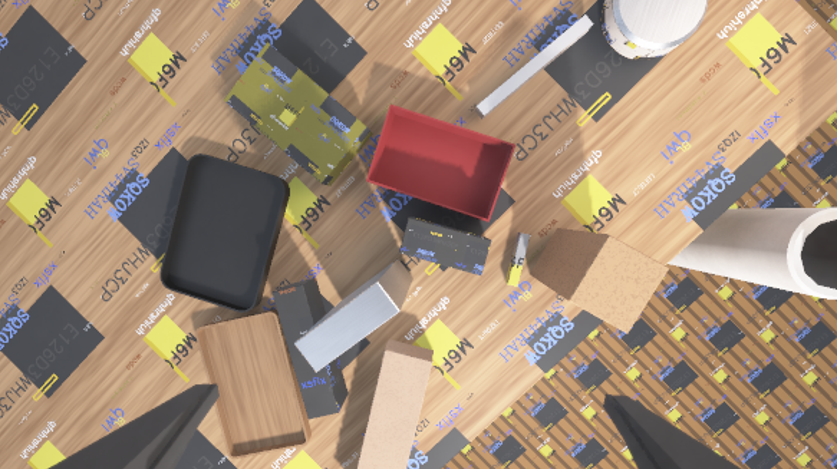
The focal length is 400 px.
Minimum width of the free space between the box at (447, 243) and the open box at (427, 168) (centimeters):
1.6
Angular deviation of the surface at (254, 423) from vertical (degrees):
90
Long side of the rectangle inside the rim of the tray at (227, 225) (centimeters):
15.0
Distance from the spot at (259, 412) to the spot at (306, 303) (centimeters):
16.1
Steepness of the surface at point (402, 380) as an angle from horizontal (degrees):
0
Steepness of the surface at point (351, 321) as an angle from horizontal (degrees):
0
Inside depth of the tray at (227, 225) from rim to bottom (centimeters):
1.2
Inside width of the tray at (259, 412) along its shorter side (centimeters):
9.0
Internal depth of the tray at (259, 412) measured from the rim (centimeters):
1.0
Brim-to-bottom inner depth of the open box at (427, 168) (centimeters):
3.0
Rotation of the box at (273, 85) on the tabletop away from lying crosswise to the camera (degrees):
40
